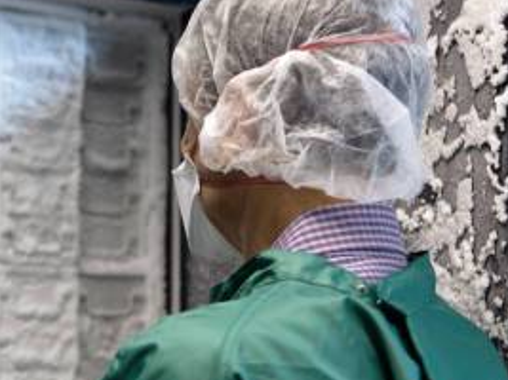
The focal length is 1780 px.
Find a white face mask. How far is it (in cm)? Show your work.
Position in the image: (198, 219)
Endpoints: (177, 166), (219, 263)
Span in pixels = √((219 - 177)² + (263 - 166)²) = 106 px
Real span ≈ 10.0 cm
Distance from the camera = focal length · real span / span in pixels = 1780 · 10.0 / 106 = 167.9 cm
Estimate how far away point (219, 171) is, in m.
1.58
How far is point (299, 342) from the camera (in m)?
1.38
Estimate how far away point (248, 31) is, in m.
1.55
